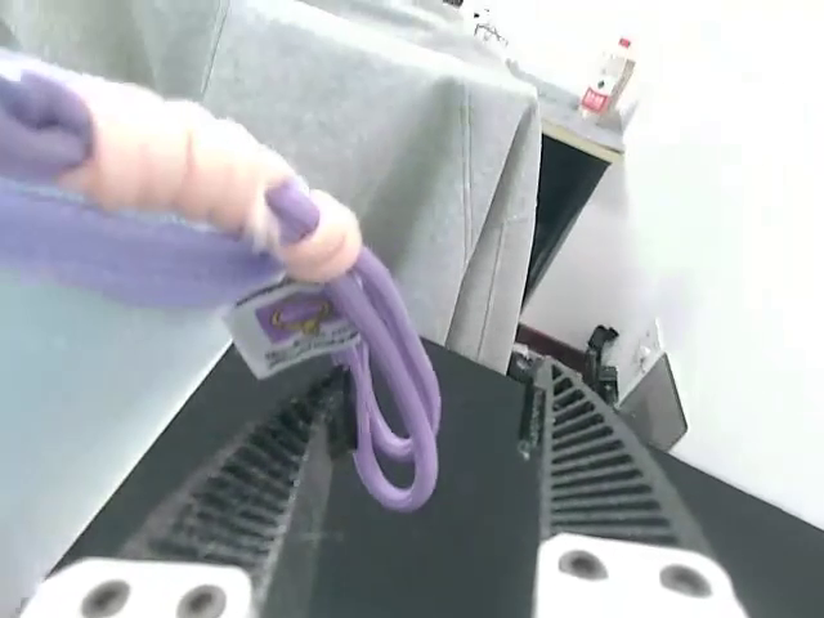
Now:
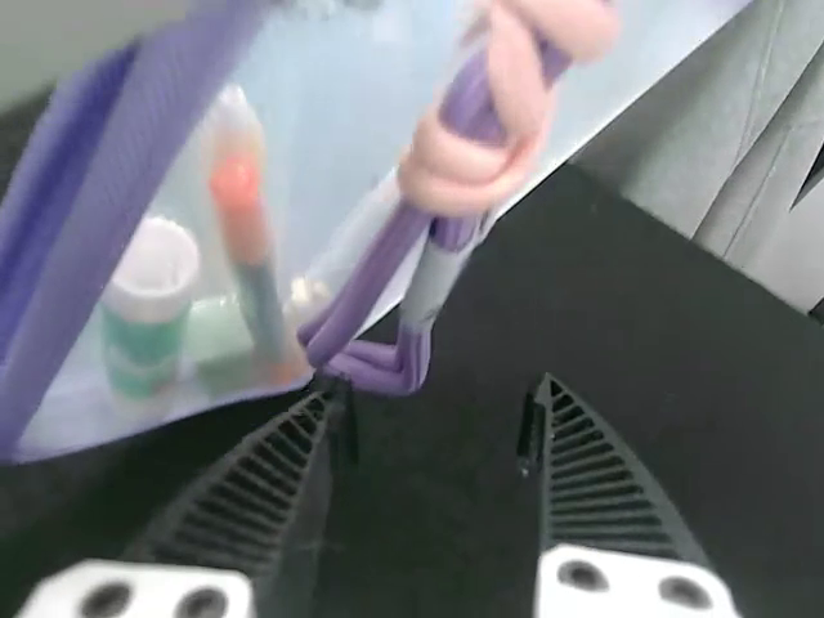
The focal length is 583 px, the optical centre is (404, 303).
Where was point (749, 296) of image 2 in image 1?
[488, 410]
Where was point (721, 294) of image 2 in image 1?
[463, 413]
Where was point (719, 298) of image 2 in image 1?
[460, 418]
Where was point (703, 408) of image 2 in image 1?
[451, 544]
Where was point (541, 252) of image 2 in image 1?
hidden
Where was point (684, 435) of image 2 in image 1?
[433, 582]
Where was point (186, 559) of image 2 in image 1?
on the gripper
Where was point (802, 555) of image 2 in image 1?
out of view
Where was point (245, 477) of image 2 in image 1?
on the gripper
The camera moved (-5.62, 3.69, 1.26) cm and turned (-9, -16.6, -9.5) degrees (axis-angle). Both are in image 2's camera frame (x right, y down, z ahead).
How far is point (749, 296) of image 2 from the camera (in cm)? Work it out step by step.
Same point in image 1: (488, 410)
Lens distortion: small
Without the rotation = (488, 410) rotated by (9, 16.6, 9.5) degrees = (656, 350)
Disparity in x = 656 − 749 = -93 px
Pixels from centre = 656 − 404 = 252 px
Depth = (focal length × move right − pixels from centre × move ahead) / disparity = (583 × (-5.62) − 252 × 1.26) / (-93) = (-3276.46 − 317.52) / (-93) = -3593.98 / (-93) = 38.6 cm
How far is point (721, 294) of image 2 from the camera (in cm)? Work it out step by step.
Same point in image 1: (463, 413)
Lens distortion: small
Without the rotation = (463, 413) rotated by (9, 16.6, 9.5) degrees = (628, 348)
Disparity in x = 628 − 721 = -93 px
Pixels from centre = 628 − 404 = 224 px
Depth = (focal length × move right − pixels from centre × move ahead) / disparity = (583 × (-5.62) − 224 × 1.26) / (-93) = (-3276.46 − 282.24) / (-93) = -3558.7 / (-93) = 38.3 cm
